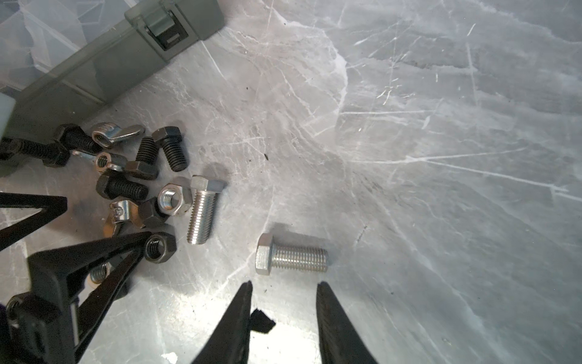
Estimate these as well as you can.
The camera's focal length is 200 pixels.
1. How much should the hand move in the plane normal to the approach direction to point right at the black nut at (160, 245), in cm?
9.9 to the left / 3.5 down
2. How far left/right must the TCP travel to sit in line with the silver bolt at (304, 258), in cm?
1.5 to the right
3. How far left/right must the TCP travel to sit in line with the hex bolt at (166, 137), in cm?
9.7 to the left
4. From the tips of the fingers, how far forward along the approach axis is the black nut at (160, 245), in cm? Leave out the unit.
6.4
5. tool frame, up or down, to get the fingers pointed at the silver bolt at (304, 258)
down
